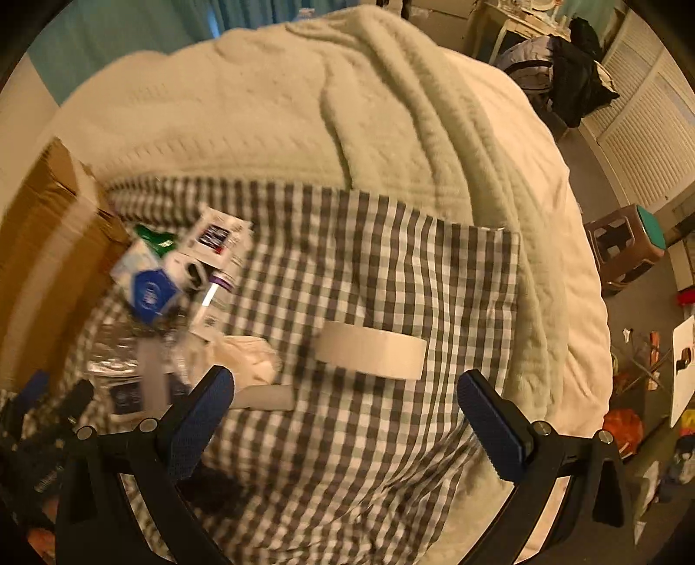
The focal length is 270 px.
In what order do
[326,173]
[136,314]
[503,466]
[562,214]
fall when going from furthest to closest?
1. [562,214]
2. [326,173]
3. [136,314]
4. [503,466]

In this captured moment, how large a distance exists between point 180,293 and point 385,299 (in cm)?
19.2

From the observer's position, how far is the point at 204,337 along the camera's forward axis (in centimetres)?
20.6

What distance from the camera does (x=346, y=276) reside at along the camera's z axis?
25.4 centimetres

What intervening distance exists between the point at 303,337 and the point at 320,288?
48 millimetres

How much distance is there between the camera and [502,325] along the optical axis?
0.825ft

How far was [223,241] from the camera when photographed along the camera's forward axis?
0.234 m

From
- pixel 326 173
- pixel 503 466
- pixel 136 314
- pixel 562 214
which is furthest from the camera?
pixel 562 214

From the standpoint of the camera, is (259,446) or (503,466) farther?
(259,446)

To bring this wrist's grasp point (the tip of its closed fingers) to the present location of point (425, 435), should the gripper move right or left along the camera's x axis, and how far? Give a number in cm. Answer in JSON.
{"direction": "right", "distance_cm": 7.3}

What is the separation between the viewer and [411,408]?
0.225 metres

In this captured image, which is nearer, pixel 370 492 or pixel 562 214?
pixel 370 492

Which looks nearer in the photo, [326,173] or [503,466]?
[503,466]

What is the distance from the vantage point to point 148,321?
0.634 ft

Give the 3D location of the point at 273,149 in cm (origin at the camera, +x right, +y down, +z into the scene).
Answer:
(-8.8, -16.7, 27.7)

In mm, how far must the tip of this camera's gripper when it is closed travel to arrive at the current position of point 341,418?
114

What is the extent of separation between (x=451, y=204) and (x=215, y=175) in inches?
10.70

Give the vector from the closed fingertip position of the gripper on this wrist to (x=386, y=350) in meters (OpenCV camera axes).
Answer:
(0.024, 0.002, 0.037)

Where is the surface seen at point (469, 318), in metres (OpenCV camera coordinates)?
(0.129, 0.030, 0.261)

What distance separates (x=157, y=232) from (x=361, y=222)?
0.225 meters

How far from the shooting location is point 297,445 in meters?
0.200

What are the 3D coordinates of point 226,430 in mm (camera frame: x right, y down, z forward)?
(-107, 125, 196)

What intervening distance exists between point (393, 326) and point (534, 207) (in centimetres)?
28.2

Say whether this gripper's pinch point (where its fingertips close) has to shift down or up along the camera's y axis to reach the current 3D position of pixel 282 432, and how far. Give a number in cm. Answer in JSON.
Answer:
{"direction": "down", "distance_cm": 8.6}

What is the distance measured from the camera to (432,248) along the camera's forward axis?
27.0 centimetres

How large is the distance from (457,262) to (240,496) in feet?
1.044

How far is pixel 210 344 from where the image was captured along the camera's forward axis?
0.202 metres
